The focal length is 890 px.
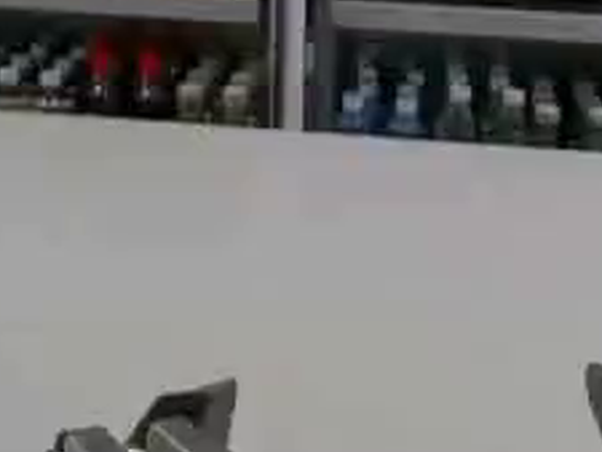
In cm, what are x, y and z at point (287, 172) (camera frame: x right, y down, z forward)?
(-0.7, -3.5, 59.1)

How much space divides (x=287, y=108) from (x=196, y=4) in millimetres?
202

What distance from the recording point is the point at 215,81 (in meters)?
1.46

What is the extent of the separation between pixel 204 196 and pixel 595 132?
924mm

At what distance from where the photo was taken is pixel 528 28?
1249 mm

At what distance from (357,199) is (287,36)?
2.367 feet

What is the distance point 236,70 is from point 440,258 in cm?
106.3

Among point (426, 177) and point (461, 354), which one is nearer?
point (461, 354)

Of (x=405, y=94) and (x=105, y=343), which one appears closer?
(x=105, y=343)

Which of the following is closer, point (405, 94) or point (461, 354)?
point (461, 354)

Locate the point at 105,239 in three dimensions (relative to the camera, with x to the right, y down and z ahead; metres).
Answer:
(-0.106, 0.007, 0.504)

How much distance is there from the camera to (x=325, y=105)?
4.396ft

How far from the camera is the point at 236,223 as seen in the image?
0.52 metres

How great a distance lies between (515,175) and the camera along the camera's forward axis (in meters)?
0.59

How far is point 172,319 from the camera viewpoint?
0.43 meters

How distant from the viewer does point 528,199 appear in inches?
21.99

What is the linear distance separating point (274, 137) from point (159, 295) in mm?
221

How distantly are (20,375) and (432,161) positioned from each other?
320mm

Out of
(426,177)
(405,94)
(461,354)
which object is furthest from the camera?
(405,94)

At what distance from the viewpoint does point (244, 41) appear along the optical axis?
1.54m

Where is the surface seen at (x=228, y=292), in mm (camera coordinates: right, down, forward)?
(-35, 34, 456)

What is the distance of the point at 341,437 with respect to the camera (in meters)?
0.36

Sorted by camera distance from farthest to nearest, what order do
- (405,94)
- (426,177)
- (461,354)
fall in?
1. (405,94)
2. (426,177)
3. (461,354)
